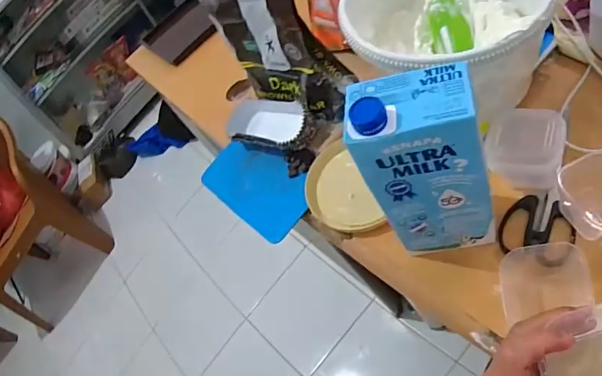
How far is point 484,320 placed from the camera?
0.38m

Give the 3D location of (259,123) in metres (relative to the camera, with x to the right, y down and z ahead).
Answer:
(-0.063, -0.092, 0.653)

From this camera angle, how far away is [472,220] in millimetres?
381

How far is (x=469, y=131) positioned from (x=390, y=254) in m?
0.20

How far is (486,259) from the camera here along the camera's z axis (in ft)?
1.35

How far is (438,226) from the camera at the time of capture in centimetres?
39.2

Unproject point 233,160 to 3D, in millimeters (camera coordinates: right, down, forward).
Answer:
(-98, -39, 643)

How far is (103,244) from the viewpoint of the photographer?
188.2cm

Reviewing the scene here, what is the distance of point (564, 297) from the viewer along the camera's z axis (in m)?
0.35

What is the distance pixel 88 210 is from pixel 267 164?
5.676 ft

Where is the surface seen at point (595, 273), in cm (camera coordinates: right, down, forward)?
(26.8, 7.9, 34.6)

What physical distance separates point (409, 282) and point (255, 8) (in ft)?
1.18

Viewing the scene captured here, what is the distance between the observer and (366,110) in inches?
11.81

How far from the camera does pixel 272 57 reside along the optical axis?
0.56 metres

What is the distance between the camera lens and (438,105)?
291 millimetres
